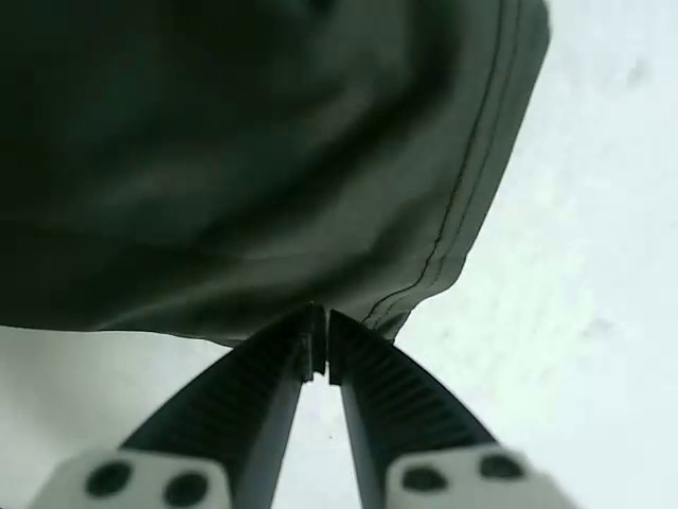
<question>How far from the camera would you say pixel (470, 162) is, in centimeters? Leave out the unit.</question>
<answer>16.5</answer>
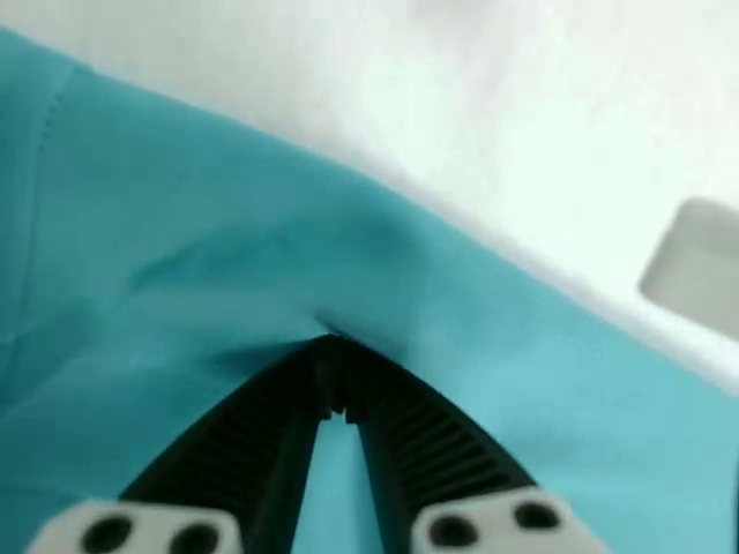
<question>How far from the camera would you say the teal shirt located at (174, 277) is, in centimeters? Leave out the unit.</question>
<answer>12.9</answer>
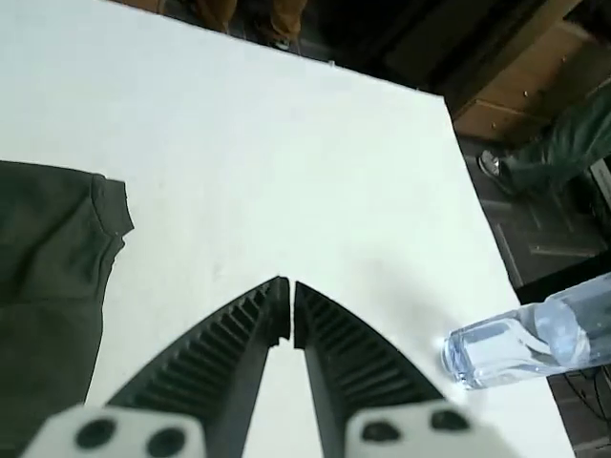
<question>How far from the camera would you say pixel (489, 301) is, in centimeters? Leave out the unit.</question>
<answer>48.9</answer>
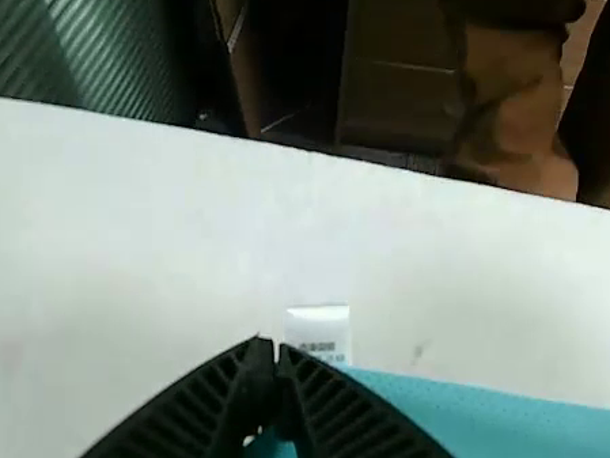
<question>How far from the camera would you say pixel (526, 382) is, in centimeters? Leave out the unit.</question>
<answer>29.2</answer>
